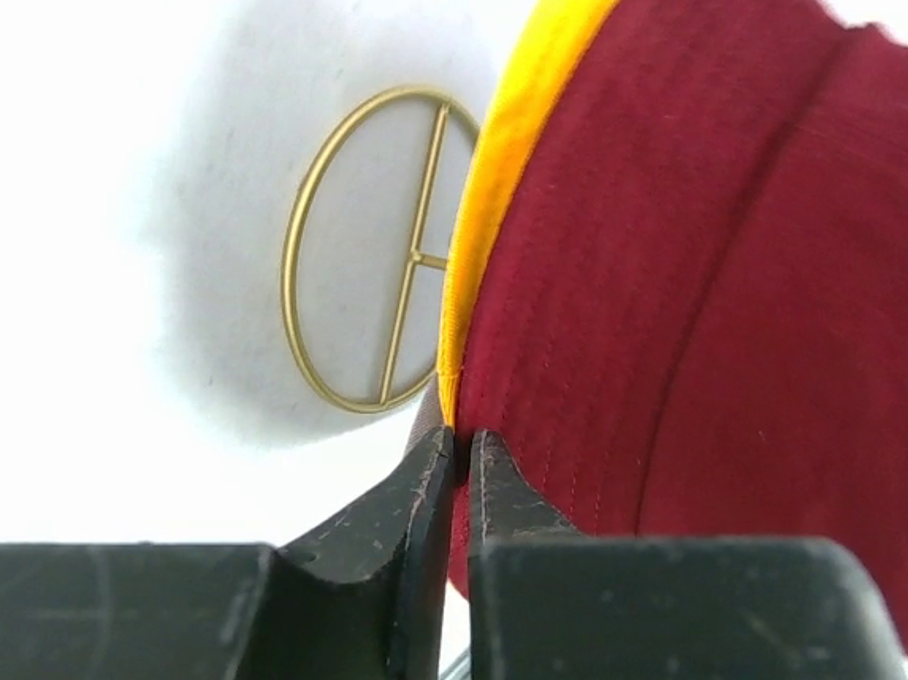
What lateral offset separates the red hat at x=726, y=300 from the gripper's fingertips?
6.4 centimetres to the right
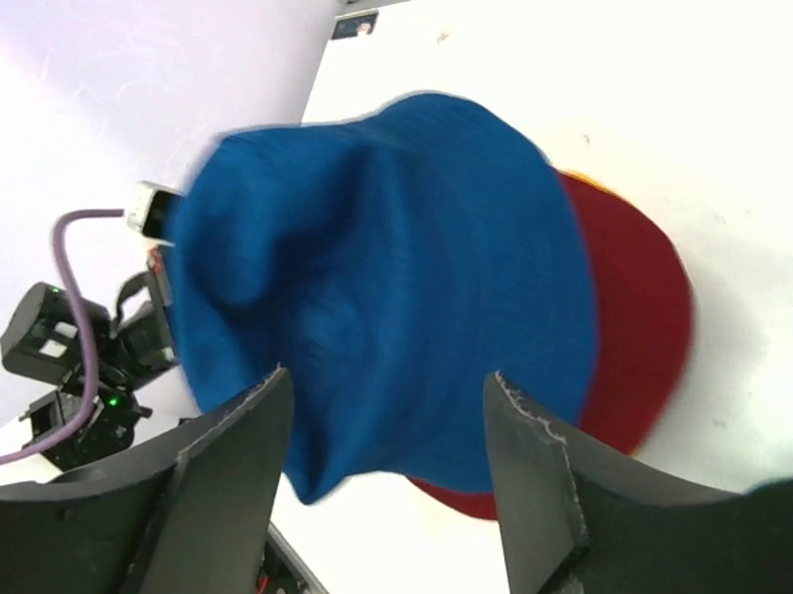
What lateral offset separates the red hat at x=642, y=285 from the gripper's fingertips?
12.8 centimetres to the right
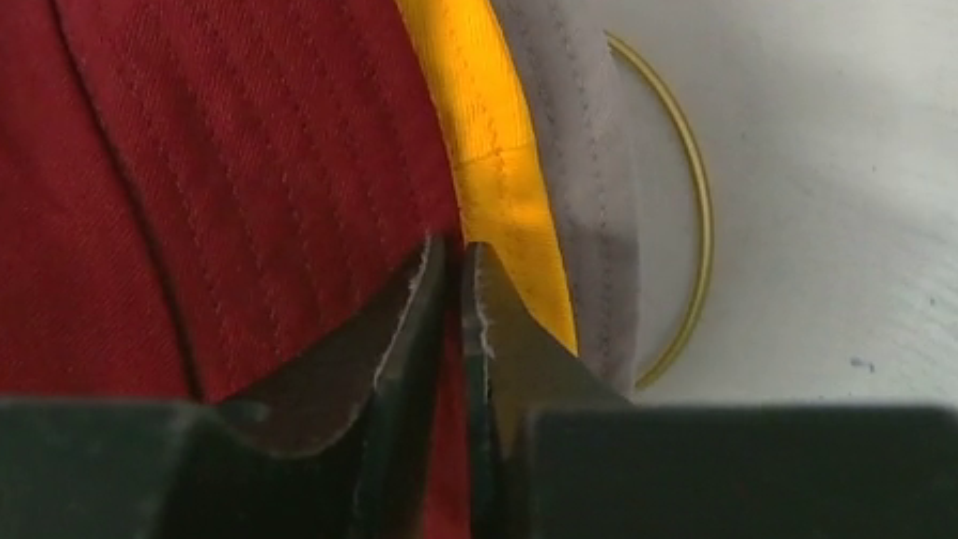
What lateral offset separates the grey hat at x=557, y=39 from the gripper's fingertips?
1.9 centimetres to the right
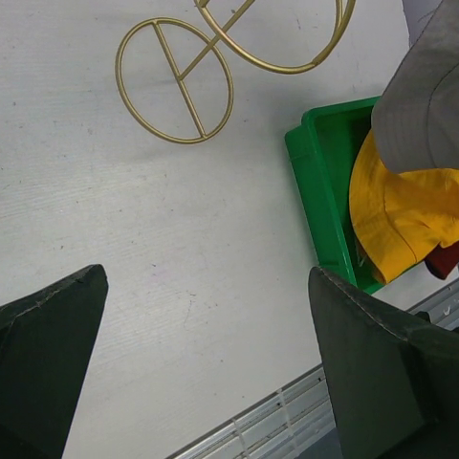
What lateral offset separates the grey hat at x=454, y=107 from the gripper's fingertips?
21.2 centimetres to the right
